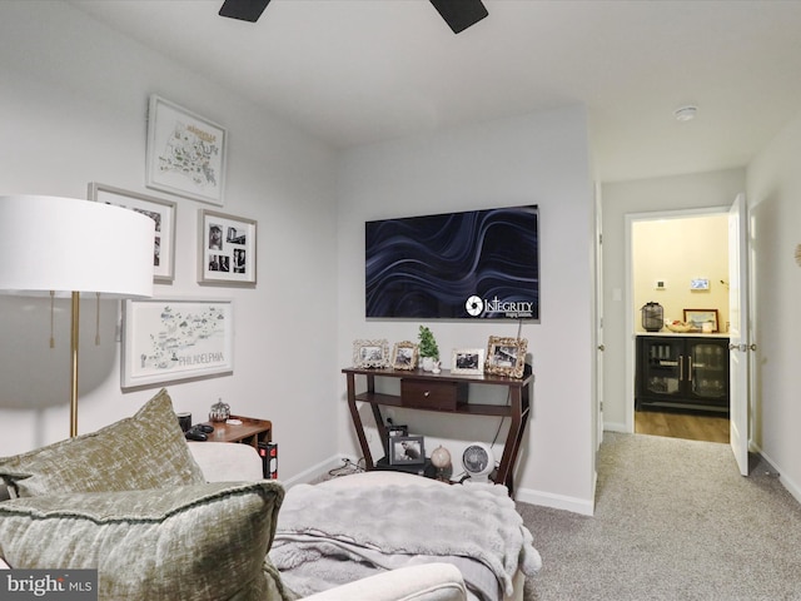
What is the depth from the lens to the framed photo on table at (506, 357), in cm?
274.6
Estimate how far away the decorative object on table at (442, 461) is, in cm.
289.6
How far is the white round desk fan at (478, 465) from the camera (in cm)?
278.3
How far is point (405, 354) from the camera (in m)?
3.02
